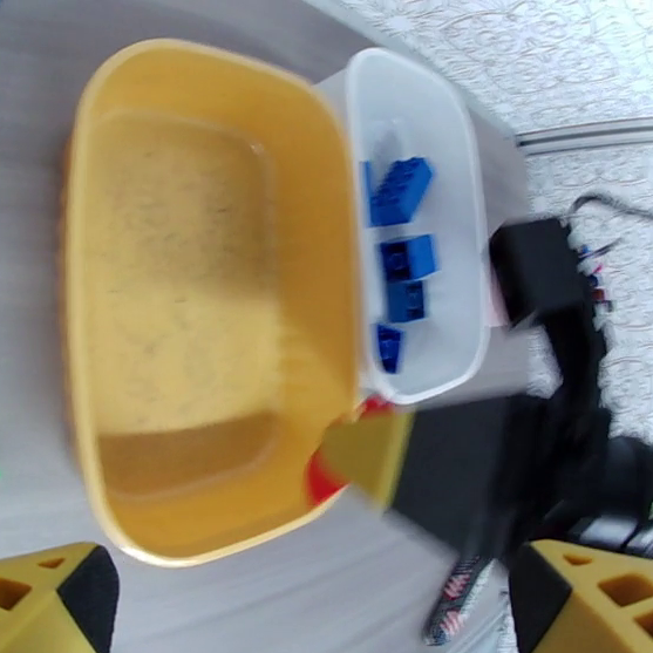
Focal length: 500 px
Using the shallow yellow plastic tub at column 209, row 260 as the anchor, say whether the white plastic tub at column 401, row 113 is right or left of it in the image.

right

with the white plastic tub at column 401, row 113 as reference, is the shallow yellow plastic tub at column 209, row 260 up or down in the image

down

